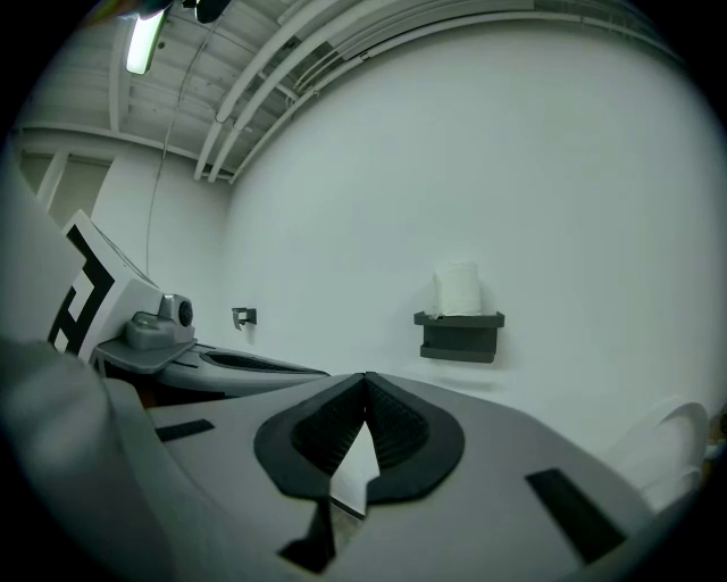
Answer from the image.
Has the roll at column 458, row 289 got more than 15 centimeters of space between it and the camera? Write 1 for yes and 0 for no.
1
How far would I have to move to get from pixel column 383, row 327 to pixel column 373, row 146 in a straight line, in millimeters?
643 millimeters.
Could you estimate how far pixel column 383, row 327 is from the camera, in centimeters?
47.5 centimeters.
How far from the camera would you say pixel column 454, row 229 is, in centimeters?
38.1 centimeters.
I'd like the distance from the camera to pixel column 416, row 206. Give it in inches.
17.2 inches.
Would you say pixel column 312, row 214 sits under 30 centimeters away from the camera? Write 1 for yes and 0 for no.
0
